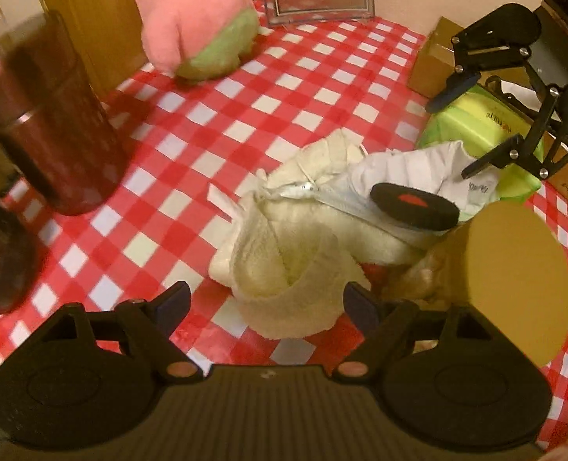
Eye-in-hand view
What's the camera's distance to point (143, 110)?
323 mm

How far apart, point to point, are point (396, 74) and point (101, 127)?
399 mm

Tell me the distance between the camera and point (294, 152).
297 mm

